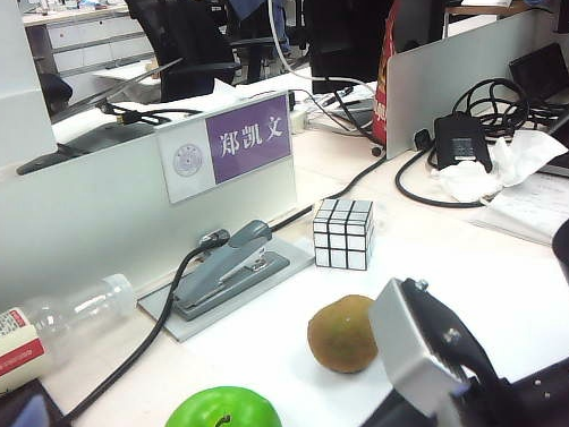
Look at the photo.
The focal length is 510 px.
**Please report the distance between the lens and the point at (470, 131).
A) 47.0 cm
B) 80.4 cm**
B) 80.4 cm

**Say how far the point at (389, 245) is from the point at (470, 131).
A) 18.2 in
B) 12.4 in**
B) 12.4 in

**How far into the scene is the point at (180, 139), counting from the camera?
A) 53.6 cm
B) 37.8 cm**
A) 53.6 cm

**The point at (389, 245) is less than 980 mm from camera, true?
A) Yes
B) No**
A) Yes

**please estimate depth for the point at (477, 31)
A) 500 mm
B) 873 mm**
B) 873 mm

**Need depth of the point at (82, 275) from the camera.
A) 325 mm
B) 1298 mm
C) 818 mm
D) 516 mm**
D) 516 mm

